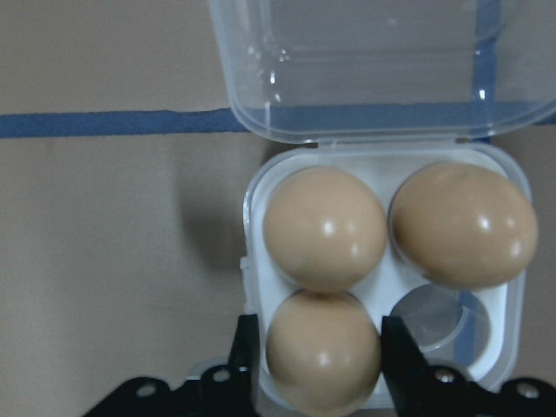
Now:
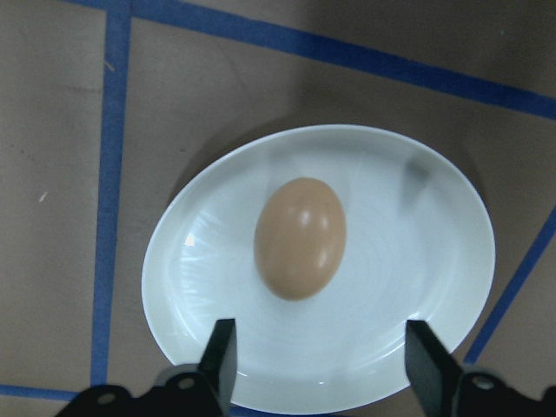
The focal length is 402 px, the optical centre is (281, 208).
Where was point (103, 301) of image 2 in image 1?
out of view
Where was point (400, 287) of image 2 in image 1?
out of view
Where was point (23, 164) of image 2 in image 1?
out of view
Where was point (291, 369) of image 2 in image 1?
out of view
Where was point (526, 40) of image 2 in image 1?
out of view
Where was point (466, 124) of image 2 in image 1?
out of view
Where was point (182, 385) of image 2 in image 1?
on the gripper
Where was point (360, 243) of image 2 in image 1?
out of view
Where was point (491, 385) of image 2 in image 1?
on the gripper
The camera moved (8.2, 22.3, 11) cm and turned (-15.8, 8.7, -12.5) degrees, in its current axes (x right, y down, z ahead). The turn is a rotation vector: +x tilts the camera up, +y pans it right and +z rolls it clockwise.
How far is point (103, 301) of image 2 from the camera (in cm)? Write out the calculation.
Same point in image 1: out of view, so can't triangulate
Estimated depth ≈ 22.9 cm
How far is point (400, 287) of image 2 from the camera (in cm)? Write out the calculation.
Same point in image 1: out of view, so can't triangulate
Estimated depth ≈ 23.3 cm
